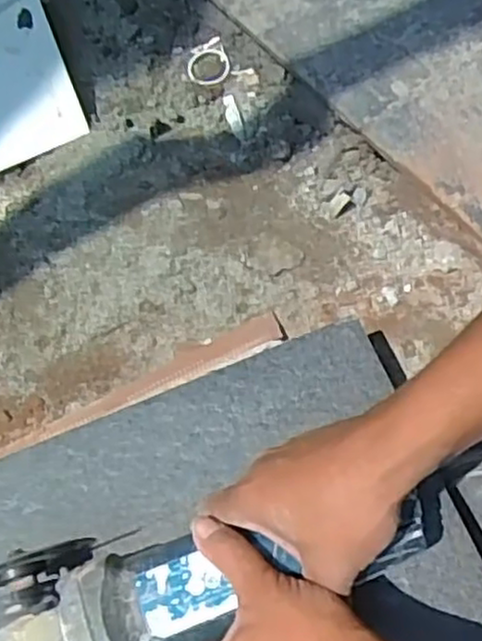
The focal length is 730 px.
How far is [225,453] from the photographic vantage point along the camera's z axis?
0.496 meters

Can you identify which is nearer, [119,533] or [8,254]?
[119,533]

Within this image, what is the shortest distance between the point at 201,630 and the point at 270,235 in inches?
13.16

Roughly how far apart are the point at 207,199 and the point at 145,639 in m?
0.381

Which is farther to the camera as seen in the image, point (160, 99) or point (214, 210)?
point (160, 99)

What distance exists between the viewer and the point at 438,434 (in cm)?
35.5

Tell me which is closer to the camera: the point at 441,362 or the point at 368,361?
the point at 441,362

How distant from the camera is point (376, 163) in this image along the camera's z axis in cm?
66.1

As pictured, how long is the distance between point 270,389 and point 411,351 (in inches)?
5.57

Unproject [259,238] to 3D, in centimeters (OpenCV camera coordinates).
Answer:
(1.5, -7.0, 62.1)

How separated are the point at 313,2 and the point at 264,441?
0.446m

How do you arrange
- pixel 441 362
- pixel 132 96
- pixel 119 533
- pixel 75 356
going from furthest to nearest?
pixel 132 96
pixel 75 356
pixel 119 533
pixel 441 362

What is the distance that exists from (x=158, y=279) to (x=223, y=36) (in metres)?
0.290

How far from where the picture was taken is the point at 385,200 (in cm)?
64.7

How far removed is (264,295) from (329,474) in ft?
0.827

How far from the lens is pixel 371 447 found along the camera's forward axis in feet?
1.196

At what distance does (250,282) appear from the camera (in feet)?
1.994

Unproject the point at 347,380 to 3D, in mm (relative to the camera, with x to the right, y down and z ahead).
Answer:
(74, 42, 508)

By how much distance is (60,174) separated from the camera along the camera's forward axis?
2.148 ft

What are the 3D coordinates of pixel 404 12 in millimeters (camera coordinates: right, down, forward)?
(154, -291, 693)

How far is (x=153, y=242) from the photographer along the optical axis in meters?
0.627

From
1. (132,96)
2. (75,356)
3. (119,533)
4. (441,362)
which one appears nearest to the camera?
(441,362)

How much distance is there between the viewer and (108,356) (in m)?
0.627
